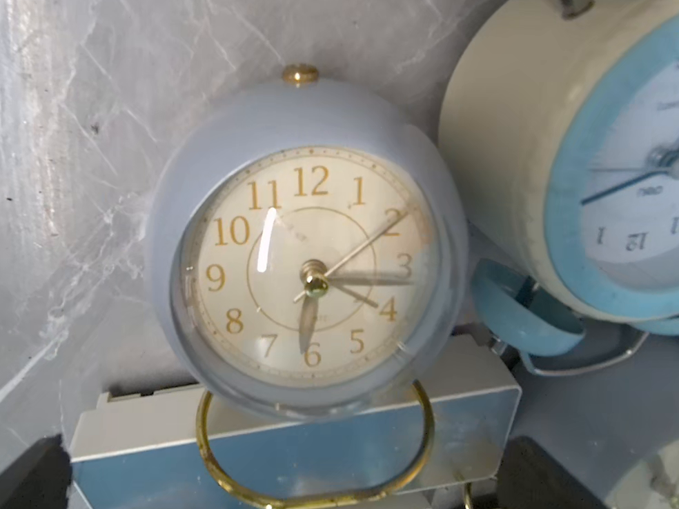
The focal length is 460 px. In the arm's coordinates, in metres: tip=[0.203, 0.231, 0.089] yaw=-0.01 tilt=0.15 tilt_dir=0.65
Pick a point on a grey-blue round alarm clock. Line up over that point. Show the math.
Grey-blue round alarm clock: pixel (310, 269)
Where the gripper would land: (273, 347)
Error right in the image ≈ 0.010 m
Error up in the image ≈ 0.023 m
Image right, in the arm's axes = (cos(yaw), sin(yaw)) = (cos(-0.01), sin(-0.01)) = (1.000, -0.010)
Image up, in the arm's axes = (-sin(yaw), cos(yaw)) = (0.010, 1.000)
Move = error right × image right + error up × image up = 0.010 × (1.000, -0.010) + 0.023 × (0.010, 1.000) = (0.010, 0.023) m
New position = tip + move = (0.203, 0.231) + (0.010, 0.023) = (0.213, 0.254) m
Length of the move = √(0.010² + 0.023²) = 0.025 m
Lined up before moving (within 0.02 m)? 0.025 ≥ 0.02, so no
